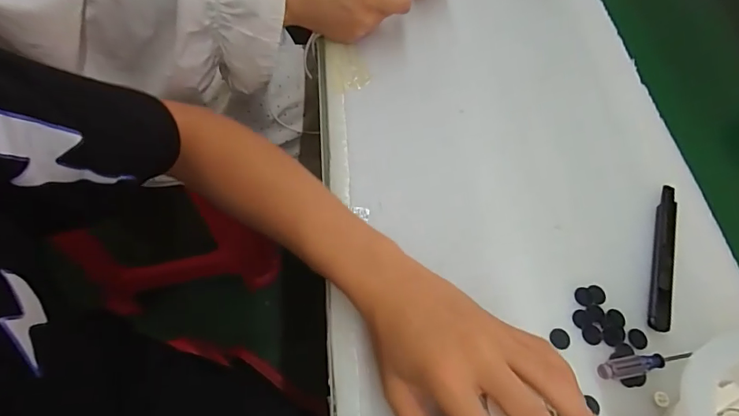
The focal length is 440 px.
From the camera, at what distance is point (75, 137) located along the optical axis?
0.264m

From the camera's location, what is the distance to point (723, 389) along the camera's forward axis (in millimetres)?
280

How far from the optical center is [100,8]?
1.169ft

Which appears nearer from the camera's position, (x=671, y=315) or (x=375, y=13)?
(x=671, y=315)

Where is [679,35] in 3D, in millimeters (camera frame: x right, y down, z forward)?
(747, -415, 1049)

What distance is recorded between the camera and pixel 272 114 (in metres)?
0.578

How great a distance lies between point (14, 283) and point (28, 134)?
8.6 cm

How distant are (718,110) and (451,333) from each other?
133.5cm

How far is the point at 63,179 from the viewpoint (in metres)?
0.275

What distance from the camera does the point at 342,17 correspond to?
0.411 metres

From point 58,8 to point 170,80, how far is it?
0.093 m

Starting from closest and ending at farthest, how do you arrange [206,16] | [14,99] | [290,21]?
[14,99]
[206,16]
[290,21]

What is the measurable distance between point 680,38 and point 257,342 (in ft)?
3.908

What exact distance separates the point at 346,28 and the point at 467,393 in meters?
0.343

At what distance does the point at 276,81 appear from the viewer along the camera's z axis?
1.864ft

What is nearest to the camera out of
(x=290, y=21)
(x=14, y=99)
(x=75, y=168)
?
(x=14, y=99)

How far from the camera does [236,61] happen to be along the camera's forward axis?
402mm

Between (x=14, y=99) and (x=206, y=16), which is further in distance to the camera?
(x=206, y=16)

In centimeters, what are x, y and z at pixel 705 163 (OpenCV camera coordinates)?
(102.0, -13.4, 132.4)

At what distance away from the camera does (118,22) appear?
1.210 ft

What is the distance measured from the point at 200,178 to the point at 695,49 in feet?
4.003

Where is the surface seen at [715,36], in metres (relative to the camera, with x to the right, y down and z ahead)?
(0.786, -0.391, 0.991)
